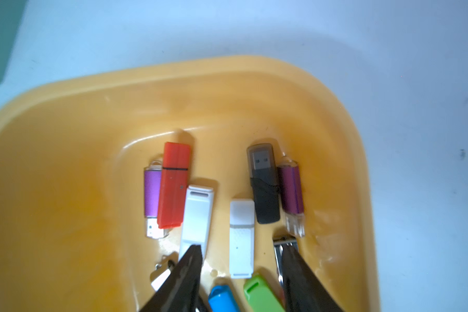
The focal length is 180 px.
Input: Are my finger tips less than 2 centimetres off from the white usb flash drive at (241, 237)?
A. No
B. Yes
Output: A. No
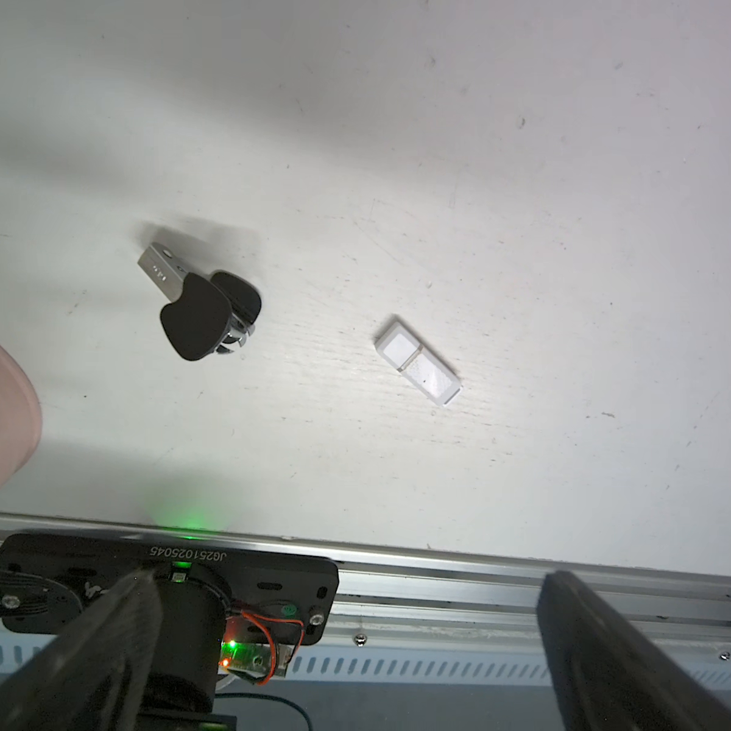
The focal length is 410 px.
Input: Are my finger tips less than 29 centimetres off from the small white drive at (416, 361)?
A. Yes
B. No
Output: A. Yes
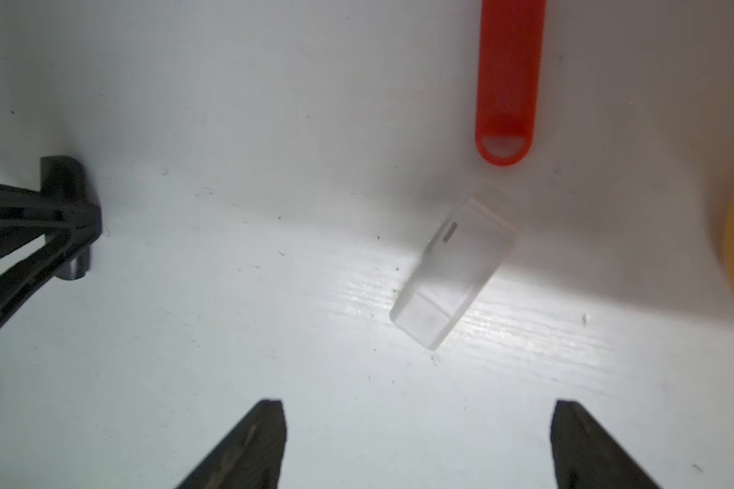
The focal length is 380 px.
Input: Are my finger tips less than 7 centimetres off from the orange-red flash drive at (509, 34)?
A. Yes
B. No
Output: B. No
